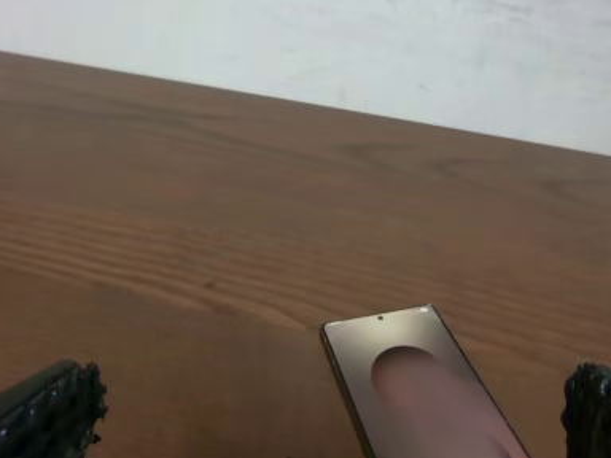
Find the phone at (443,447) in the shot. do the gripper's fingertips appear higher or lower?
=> higher
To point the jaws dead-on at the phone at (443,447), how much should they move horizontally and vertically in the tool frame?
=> 2.1 in to the right / 5.7 in down
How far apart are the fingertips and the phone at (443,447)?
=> approximately 7.3 in
